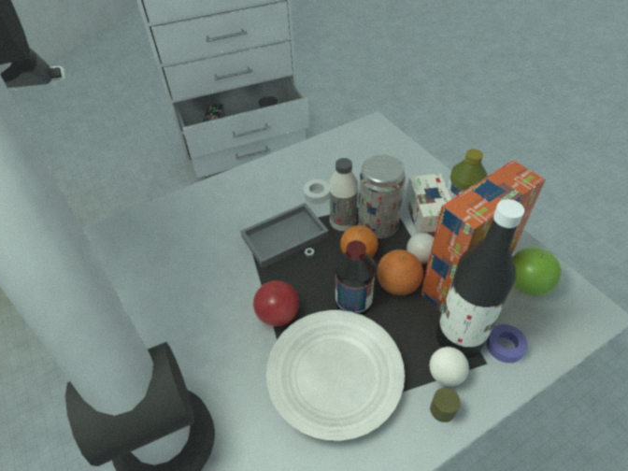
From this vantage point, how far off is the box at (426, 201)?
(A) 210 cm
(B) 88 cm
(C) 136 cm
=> (B)
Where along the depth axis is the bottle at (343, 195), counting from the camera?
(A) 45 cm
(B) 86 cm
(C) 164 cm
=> (B)
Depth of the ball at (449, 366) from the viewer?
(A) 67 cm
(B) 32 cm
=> (A)
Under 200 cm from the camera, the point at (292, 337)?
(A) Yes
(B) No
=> (A)
